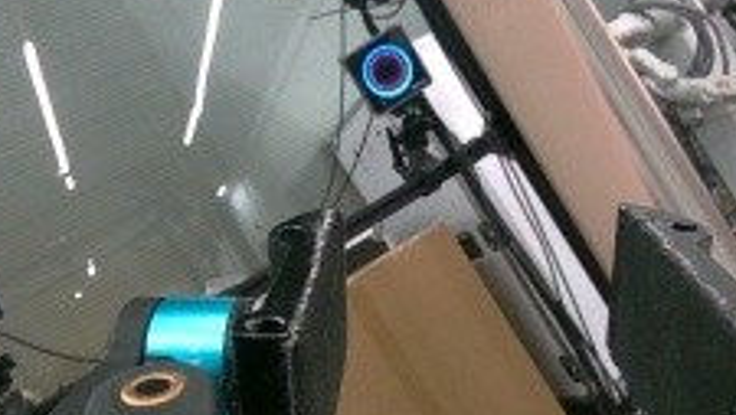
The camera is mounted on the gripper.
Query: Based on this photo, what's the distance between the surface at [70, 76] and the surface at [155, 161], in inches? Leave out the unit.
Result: 18.2
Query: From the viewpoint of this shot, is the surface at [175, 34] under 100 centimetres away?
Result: No
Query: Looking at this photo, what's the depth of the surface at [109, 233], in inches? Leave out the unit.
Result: 111.8
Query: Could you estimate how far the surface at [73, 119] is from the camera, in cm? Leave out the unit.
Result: 288.7
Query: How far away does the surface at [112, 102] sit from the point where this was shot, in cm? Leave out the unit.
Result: 294.5
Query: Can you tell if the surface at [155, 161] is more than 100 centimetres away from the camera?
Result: Yes
